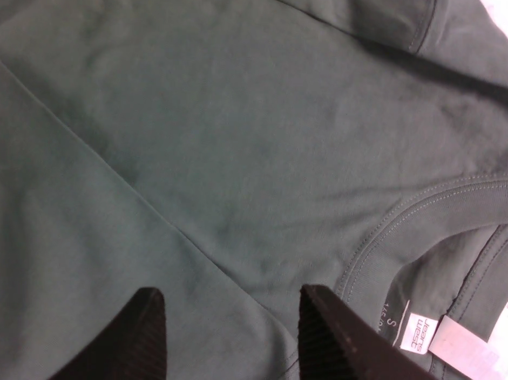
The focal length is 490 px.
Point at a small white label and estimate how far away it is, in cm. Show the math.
Position in the image: (420, 329)
Edges: (413, 352), (424, 316)
Span in pixels = √((424 − 413)² + (352 − 316)²) = 38 px
Real span ≈ 1.9 cm
Depth = focal length × real span ÷ span in pixels = 490 × 1.9 ÷ 38 = 24.5 cm
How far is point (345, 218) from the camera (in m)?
0.279
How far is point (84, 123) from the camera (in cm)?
26.0
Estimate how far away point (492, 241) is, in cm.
26.6
